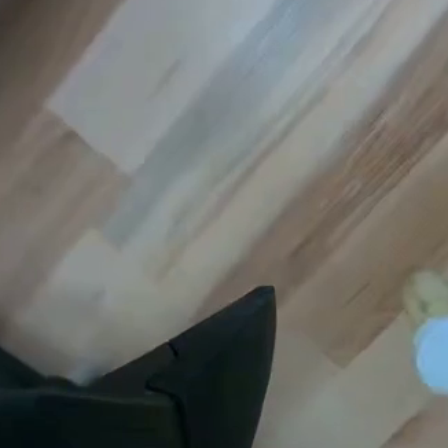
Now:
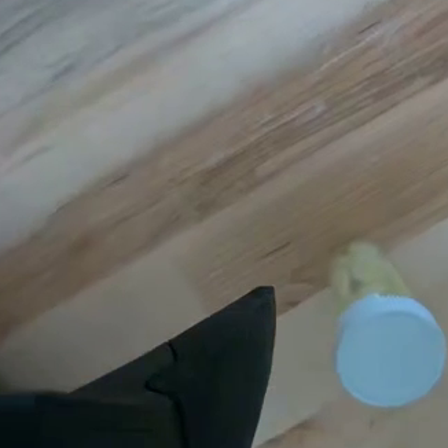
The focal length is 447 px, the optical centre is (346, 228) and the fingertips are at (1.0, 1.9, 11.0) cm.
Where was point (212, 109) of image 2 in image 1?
[284, 209]
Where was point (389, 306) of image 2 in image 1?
out of view
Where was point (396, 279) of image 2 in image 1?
out of view
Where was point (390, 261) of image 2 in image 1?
[445, 281]
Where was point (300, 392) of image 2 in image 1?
[404, 393]
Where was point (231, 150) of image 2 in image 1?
[305, 232]
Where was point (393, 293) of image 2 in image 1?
out of view
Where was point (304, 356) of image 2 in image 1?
[400, 365]
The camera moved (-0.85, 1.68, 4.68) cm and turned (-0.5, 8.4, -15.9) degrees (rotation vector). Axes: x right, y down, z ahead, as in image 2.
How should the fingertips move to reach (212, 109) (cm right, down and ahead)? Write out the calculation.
Match in image 1: (284, 209)
Lens distortion: small
With the camera's turn undone = (284, 209) rotated by (0.5, -8.4, 15.9) degrees = (225, 178)
Shift in y = 178 - 109 = 69 px
Pixels from centre = 178 - 228 = -50 px
Depth = (focal length · move down - pixels from centre · move ahead) / shift = (447 · 1.68 - (-50) · 4.68) / 69 = (750.96 - (-234)) / 69 = 984.96 / 69 = 14.3 cm
Right of the camera = (x - centre x) · depth / focal length = (212 - 346) · 14.3 / 447 = -4.3 cm
Down from the camera = (y - centre y) · depth / focal length = (109 - 228) · 14.3 / 447 = -3.8 cm
From the fingertips = (right, down, depth) - fingertips = (-4.3, -3.8, 14.3) - (1.0, 1.9, 11.0) = (-5.3, -5.7, 3.3) cm
Between the fingers? no
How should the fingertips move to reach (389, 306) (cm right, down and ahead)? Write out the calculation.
Match in image 1: out of view, so can't triangulate
Estimated depth ≈ 10.4 cm
Right of the camera = (x - centre x) · depth / focal length = (389 - 346) · 10.4 / 447 = 1.0 cm
Down from the camera = (y - centre y) · depth / focal length = (306 - 228) · 10.4 / 447 = 1.8 cm
From the fingertips = (right, down, depth) - fingertips = (1.0, 1.8, 10.4) - (1.0, 1.9, 11.0) = (0.0, -0.1, -0.6) cm
Between the fingers? yes
